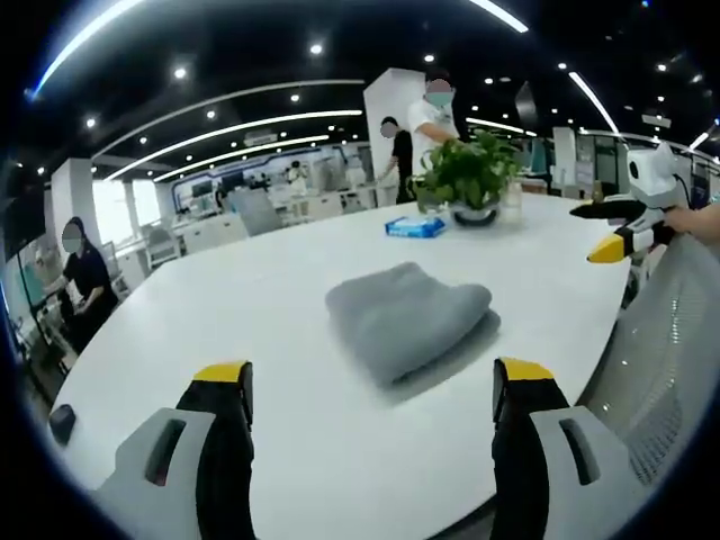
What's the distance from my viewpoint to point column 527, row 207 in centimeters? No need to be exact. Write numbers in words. Ninety-five centimetres.
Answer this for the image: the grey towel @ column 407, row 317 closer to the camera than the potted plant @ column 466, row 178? Yes.
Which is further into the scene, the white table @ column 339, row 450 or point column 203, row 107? Point column 203, row 107.
